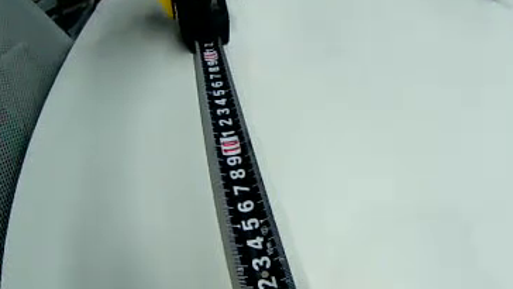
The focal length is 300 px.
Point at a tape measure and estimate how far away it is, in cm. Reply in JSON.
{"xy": [252, 246], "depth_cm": 13.6}
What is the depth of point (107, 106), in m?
0.220
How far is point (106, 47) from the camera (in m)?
0.285
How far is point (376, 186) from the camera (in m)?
0.160
